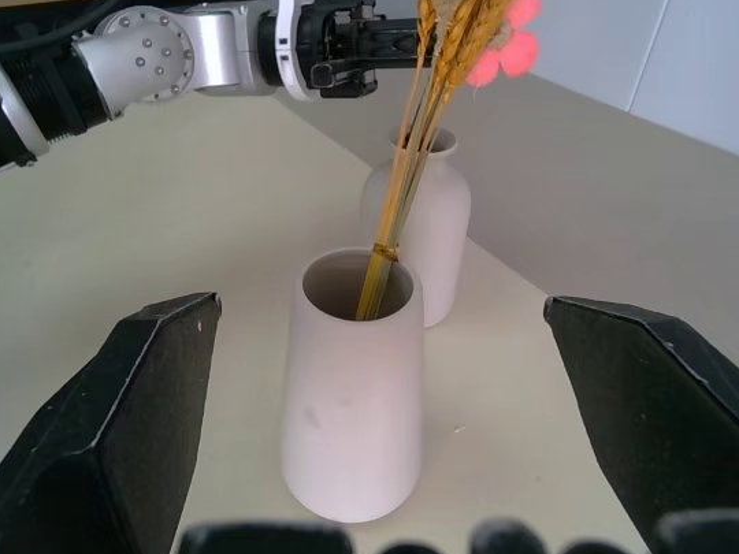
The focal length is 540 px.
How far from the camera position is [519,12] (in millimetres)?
228

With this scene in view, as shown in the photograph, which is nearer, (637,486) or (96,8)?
(637,486)

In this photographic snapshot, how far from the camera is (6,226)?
1.564ft

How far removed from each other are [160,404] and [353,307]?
0.640ft

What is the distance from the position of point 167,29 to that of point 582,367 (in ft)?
1.032

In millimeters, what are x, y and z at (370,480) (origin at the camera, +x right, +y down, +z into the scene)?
(0, 99, 269)

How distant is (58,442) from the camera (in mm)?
58

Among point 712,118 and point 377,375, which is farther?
point 712,118

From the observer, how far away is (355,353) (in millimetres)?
223

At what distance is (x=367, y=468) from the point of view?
26.3cm

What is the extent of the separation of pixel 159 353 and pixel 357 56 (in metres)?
0.290

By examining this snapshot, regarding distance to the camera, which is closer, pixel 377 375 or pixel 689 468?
pixel 689 468

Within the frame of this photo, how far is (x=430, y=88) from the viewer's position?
0.731 ft

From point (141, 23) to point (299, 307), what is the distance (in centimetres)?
20.9

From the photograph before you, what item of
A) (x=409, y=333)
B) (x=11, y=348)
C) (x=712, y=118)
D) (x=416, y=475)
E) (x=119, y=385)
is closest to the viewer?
(x=119, y=385)

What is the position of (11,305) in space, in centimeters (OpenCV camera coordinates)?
(-27.4, 2.2, 40.0)

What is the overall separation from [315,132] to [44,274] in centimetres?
35.6

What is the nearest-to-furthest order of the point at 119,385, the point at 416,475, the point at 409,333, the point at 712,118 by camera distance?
1. the point at 119,385
2. the point at 409,333
3. the point at 416,475
4. the point at 712,118

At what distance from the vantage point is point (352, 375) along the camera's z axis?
230 millimetres

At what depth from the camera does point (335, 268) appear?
255 mm

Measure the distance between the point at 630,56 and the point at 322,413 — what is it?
0.703 metres

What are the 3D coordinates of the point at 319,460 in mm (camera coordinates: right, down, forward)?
(-24, 88, 264)

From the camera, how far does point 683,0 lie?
2.142 feet
